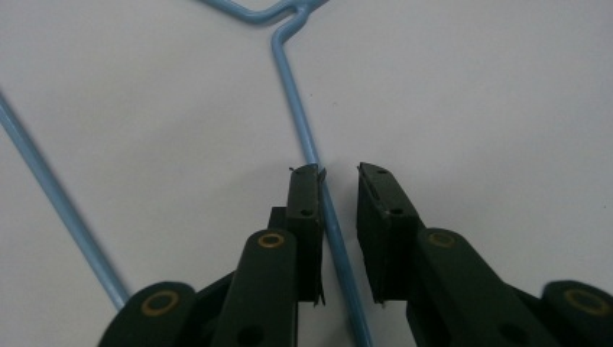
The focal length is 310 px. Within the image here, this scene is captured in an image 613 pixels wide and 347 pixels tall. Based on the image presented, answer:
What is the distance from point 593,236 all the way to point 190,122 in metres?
0.149

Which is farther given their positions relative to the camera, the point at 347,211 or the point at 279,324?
the point at 347,211

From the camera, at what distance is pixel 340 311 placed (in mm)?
103

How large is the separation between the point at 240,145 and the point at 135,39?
0.063m

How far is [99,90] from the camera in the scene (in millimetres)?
120

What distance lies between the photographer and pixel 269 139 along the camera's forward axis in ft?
0.379

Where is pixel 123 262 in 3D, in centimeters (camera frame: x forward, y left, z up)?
(10.6, 6.2, -3.0)

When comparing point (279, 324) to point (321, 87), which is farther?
point (321, 87)

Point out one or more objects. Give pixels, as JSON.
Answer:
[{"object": "hanger", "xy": [299, 109]}]

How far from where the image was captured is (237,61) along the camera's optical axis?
0.123 meters

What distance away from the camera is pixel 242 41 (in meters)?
0.124

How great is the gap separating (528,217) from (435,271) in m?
0.072

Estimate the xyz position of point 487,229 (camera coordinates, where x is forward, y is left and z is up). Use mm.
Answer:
(108, -63, -19)

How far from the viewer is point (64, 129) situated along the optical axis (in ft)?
0.381

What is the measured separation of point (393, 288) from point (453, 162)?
0.192 feet

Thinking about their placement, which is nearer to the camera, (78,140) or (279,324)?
(279,324)

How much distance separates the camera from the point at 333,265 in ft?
0.348

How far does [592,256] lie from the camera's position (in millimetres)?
106
